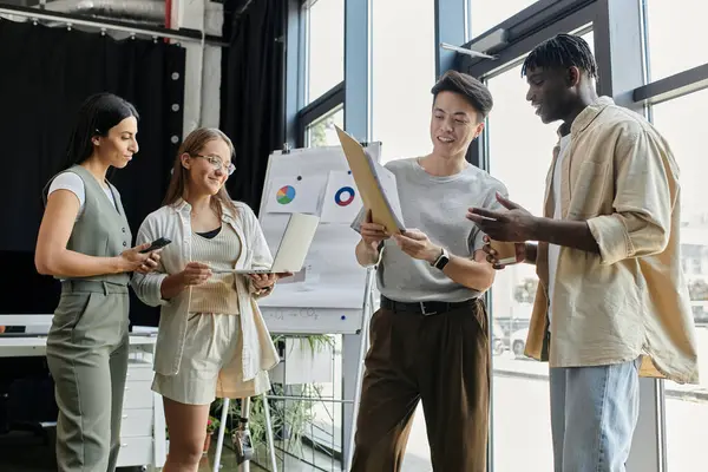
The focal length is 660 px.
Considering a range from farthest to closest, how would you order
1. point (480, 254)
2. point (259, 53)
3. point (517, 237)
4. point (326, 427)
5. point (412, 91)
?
1. point (259, 53)
2. point (326, 427)
3. point (412, 91)
4. point (480, 254)
5. point (517, 237)

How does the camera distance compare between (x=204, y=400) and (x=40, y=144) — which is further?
(x=40, y=144)

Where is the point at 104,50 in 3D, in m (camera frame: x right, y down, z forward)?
(-1.86, -1.38, 4.88)

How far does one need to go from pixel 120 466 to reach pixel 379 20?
2714mm

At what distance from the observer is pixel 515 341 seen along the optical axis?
2.47 m

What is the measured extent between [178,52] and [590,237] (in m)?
4.58

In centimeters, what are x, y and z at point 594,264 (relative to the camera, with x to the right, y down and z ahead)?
(43, 5, 118)

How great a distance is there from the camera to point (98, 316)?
162cm

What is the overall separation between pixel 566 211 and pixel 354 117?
2370 millimetres

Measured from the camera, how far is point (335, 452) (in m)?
3.67

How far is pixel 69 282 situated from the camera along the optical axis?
5.40ft

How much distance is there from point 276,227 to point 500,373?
3.66ft

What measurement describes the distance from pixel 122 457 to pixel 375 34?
101 inches

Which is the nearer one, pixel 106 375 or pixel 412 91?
pixel 106 375

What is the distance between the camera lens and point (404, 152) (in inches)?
123

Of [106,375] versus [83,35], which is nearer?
[106,375]

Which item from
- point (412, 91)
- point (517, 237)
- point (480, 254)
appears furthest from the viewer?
point (412, 91)

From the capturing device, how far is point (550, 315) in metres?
1.26

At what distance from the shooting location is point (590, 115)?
1.26 meters

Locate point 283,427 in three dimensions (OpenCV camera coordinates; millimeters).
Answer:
(-398, 1086, 3711)

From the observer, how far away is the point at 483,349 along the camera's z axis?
155cm

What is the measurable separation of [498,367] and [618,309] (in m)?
1.47

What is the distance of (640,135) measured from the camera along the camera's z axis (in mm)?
1169
